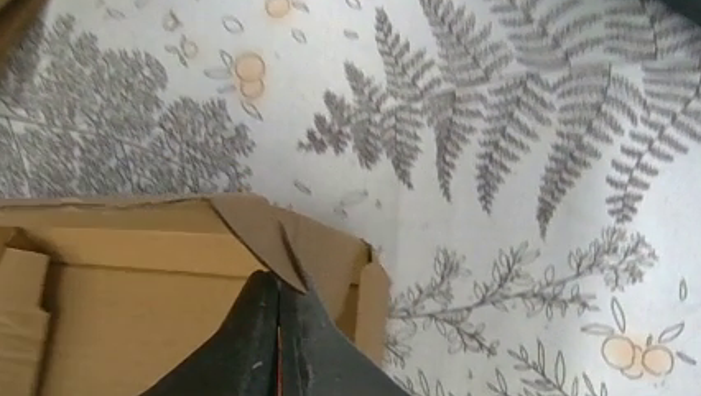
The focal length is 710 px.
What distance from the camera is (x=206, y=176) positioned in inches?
9.72

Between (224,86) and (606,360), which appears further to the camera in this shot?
(224,86)

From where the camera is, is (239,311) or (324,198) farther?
(324,198)

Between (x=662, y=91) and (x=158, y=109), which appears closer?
(x=662, y=91)

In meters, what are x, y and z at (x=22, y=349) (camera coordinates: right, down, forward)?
(-0.109, 0.050, 0.226)

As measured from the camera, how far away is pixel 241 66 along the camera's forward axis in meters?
0.251

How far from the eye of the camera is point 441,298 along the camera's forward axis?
0.227 metres

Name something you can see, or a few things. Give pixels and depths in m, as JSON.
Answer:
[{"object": "box", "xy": [124, 324], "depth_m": 0.229}]

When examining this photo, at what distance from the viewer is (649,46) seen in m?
0.226

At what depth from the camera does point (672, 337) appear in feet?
0.700

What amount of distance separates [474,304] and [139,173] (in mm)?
125

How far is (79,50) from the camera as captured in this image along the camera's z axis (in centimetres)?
26.5

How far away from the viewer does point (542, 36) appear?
0.762 feet

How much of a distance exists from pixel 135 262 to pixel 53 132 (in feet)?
0.236

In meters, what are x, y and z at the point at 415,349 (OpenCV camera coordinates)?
(0.020, 0.048, 0.226)

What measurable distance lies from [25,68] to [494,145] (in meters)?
0.180

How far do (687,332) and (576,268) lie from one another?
3.4cm

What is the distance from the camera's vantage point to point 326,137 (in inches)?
9.49
